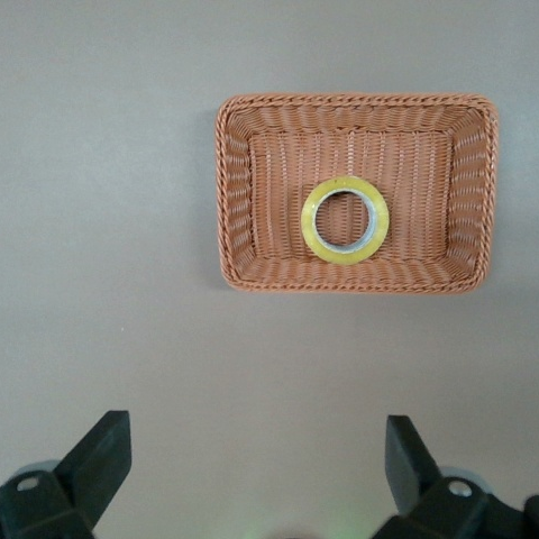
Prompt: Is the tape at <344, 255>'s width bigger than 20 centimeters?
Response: no

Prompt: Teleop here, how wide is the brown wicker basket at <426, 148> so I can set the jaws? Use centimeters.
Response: 24.6

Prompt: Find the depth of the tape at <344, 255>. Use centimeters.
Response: 58.7

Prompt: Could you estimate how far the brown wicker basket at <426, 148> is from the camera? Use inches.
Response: 23.0

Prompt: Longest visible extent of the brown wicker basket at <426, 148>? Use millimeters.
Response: 344

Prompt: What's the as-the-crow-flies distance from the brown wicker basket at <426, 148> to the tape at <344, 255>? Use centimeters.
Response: 18.1

